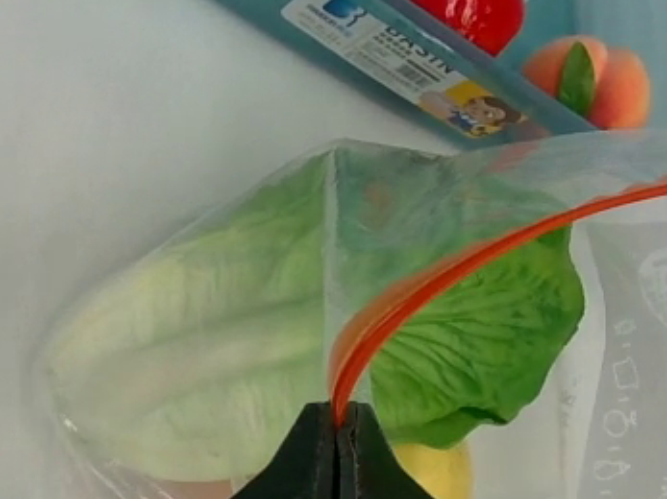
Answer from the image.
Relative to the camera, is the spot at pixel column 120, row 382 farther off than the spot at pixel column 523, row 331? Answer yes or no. Yes.
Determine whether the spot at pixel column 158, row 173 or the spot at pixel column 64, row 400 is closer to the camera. The spot at pixel column 64, row 400 is nearer.
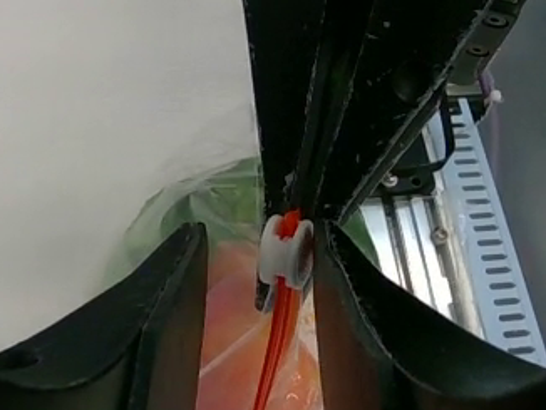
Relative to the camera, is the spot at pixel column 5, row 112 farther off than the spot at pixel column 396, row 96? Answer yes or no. Yes.
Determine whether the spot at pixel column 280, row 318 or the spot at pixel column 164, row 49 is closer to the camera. The spot at pixel column 280, row 318 is nearer.
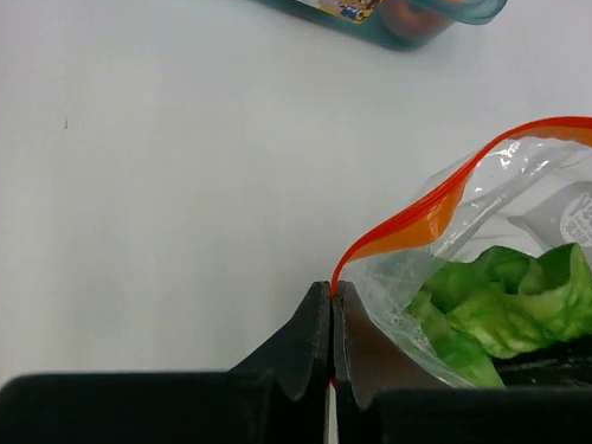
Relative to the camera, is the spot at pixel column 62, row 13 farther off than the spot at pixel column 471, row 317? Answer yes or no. Yes.
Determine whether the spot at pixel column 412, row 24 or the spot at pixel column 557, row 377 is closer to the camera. The spot at pixel column 557, row 377 is nearer.
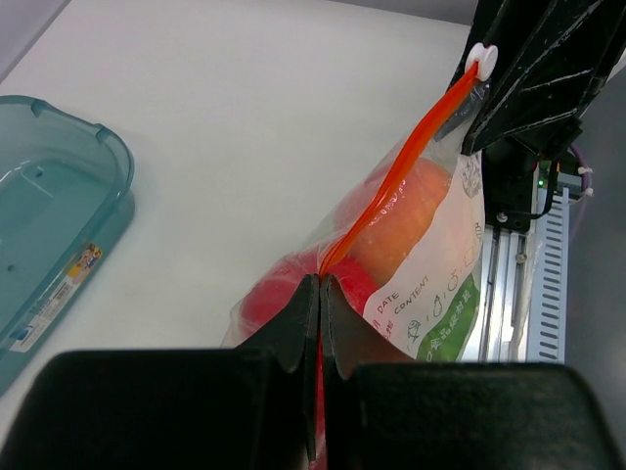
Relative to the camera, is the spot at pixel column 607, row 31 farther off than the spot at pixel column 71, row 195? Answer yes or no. No.
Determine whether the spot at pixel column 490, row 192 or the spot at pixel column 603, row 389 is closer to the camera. The spot at pixel column 603, row 389 is nearer.
